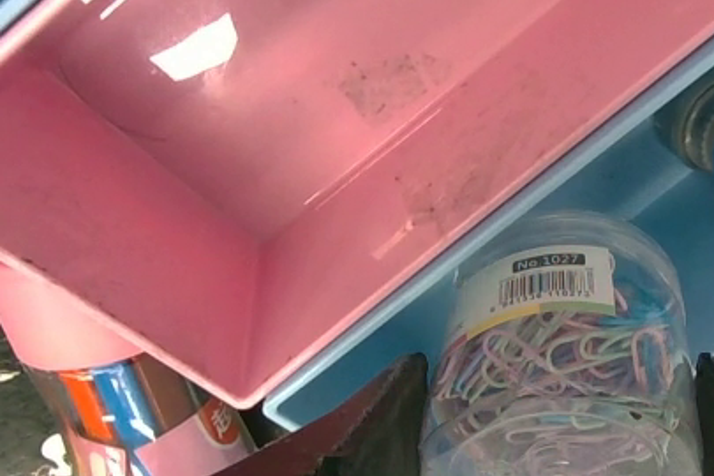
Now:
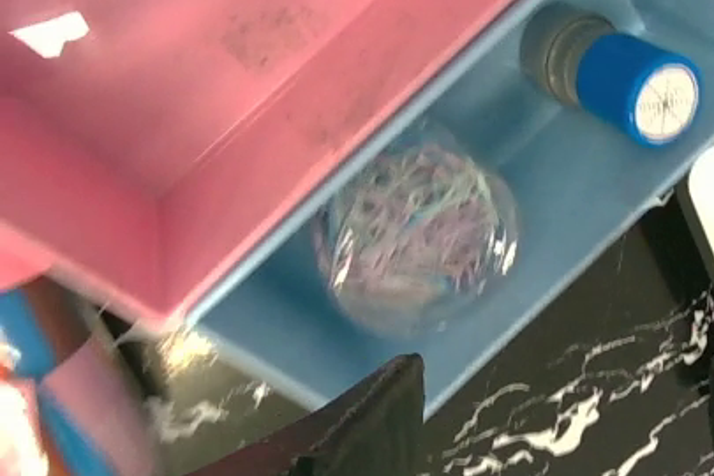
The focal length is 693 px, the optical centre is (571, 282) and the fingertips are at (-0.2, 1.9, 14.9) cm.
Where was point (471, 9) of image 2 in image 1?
[614, 85]
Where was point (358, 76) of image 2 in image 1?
[476, 144]
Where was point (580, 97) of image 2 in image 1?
out of view
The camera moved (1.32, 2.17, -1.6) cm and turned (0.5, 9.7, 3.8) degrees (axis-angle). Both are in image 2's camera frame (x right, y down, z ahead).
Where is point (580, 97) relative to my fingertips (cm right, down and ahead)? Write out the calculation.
In image 1: out of view, so can't triangulate
Depth by eye ≈ 21.7 cm
Right of the camera = (x − centre x) × depth ÷ focal length = (580 − 571) × 21.7 ÷ 693 = 0.3 cm
Down from the camera = (y − centre y) × depth ÷ focal length = (97 − 282) × 21.7 ÷ 693 = -5.8 cm
Offset = (right, down, depth) − fingertips = (0.3, -5.8, 21.7) − (-0.2, 1.9, 14.9) = (0.5, -7.7, 6.8) cm
Between the fingers? no
